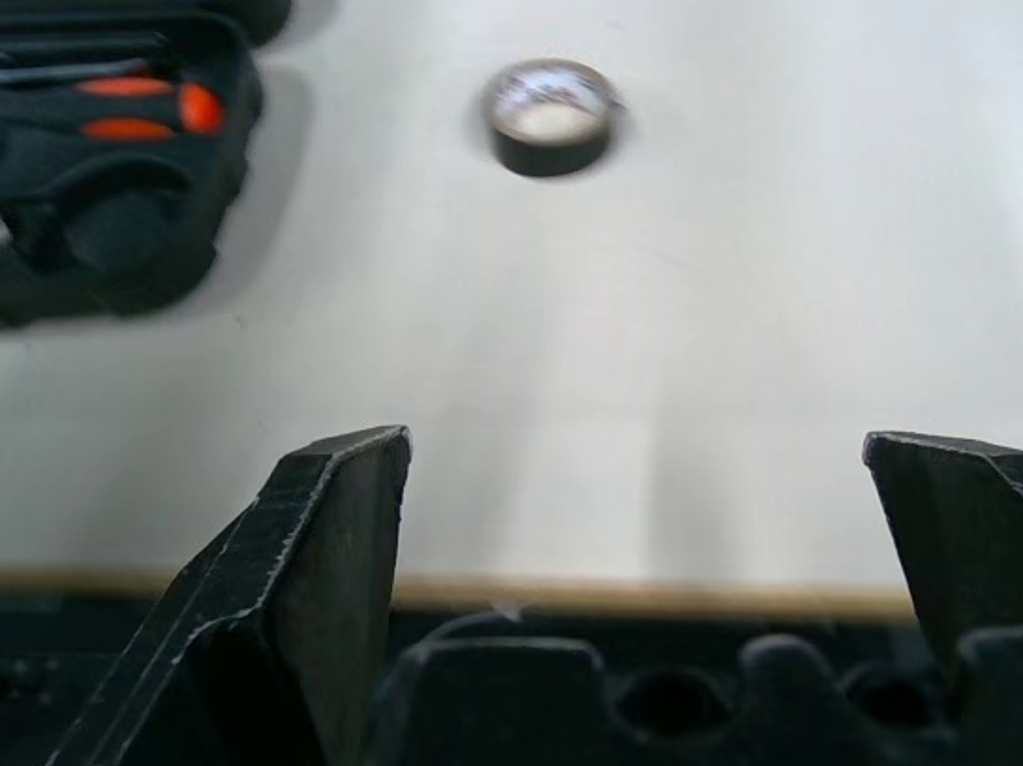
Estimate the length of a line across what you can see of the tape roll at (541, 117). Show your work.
True size: about 4.5 cm
Edge pixels: (487, 117), (612, 117)
Apparent size = 612 - 487 = 125 px
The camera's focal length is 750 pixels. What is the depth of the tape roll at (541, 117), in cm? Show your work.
Distance from the camera = focal length * true size / apparent size = 750 * 4.5 / 125 = 27.0 cm
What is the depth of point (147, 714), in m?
0.051
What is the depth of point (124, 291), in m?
0.242
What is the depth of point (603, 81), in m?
0.277
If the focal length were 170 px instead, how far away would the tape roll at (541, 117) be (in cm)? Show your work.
Distance from the camera = focal length * true size / apparent size = 170 * 4.5 / 125 = 6.1 cm
